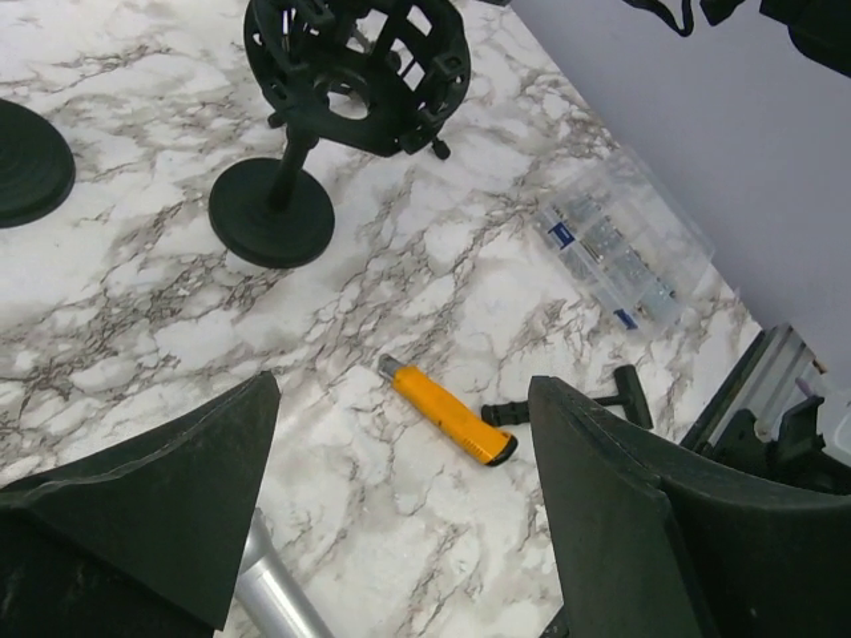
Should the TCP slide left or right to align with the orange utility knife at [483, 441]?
right

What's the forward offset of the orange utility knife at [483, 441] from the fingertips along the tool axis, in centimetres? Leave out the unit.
13

